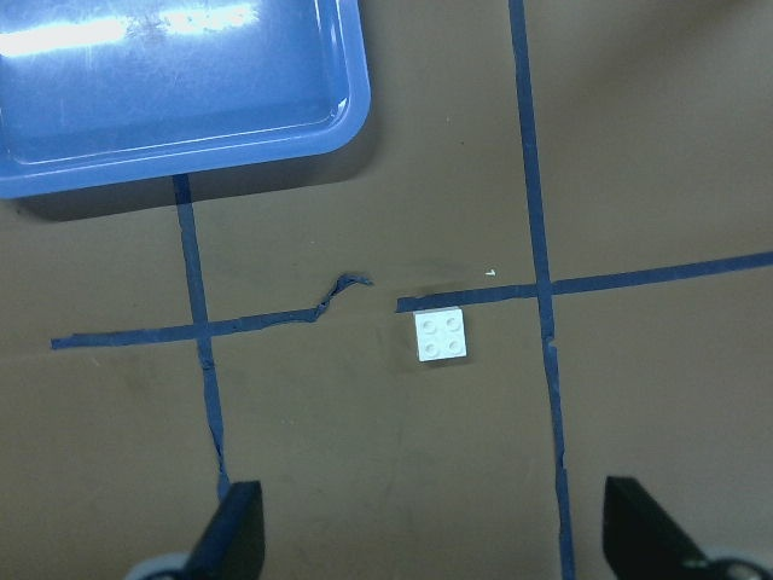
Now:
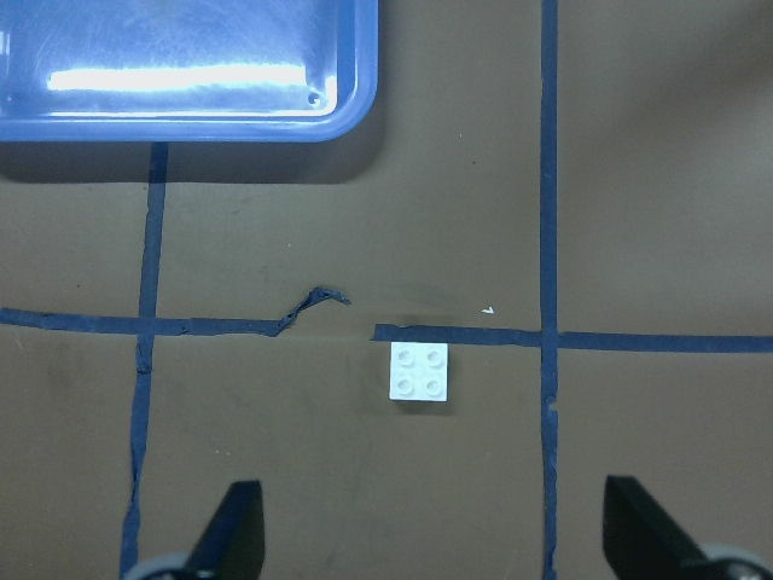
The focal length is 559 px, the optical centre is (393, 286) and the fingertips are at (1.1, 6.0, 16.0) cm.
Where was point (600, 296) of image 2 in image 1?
[583, 246]
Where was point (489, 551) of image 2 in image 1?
[513, 463]
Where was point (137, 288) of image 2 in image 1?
[186, 299]
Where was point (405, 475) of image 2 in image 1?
[439, 416]
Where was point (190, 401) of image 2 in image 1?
[252, 386]
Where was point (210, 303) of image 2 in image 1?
[253, 302]
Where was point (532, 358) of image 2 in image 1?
[531, 307]
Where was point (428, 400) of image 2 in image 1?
[451, 357]
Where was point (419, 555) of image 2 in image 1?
[458, 474]
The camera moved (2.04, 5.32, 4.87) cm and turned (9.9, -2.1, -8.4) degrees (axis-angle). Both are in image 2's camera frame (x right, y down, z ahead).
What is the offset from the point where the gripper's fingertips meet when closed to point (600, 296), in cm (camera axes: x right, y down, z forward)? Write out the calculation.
In image 1: (583, 246)
Lens distortion: small
With the camera's turn undone = (583, 246) rotated by (-9.9, 2.1, 8.4) degrees = (604, 373)
Disparity in y = 373 - 296 = 77 px
Pixels from centre = 373 - 286 = 87 px
Depth = (focal length × move down - pixels from centre × move ahead) / disparity = (559 × 5.32 - 87 × 4.87) / 77 = (2973.88 - 423.69) / 77 = 2550.19 / 77 = 33.1 cm
Right of the camera = (x - centre x) × depth / focal length = (600 - 393) × 33.1 / 559 = 12.3 cm
Down from the camera = (y - centre y) × depth / focal length = (296 - 286) × 33.1 / 559 = 0.6 cm
From the fingertips = (right, down, depth) - fingertips = (12.3, 0.6, 33.1) - (1.1, 6.0, 16.0) = (11.2, -5.4, 17.1) cm
If I closed now, would that point be between the fingertips? no
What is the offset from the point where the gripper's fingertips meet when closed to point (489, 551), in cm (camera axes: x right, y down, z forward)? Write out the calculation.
In image 1: (513, 463)
Lens distortion: small
With the camera's turn undone = (513, 463) rotated by (-9.9, 2.1, 8.4) degrees = (508, 598)
Disparity in y = 598 - 551 = 47 px
Pixels from centre = 598 - 286 = 312 px
Depth = (focal length × move down - pixels from centre × move ahead) / disparity = (559 × 5.32 - 312 × 4.87) / 47 = (2973.88 - 1519.44) / 47 = 1454.44 / 47 = 30.9 cm
Right of the camera = (x - centre x) × depth / focal length = (489 - 393) × 30.9 / 559 = 5.3 cm
Down from the camera = (y - centre y) × depth / focal length = (551 - 286) × 30.9 / 559 = 14.6 cm
From the fingertips = (right, down, depth) - fingertips = (5.3, 14.6, 30.9) - (1.1, 6.0, 16.0) = (4.2, 8.6, 14.9) cm
If I closed now, would that point be between the fingertips? no
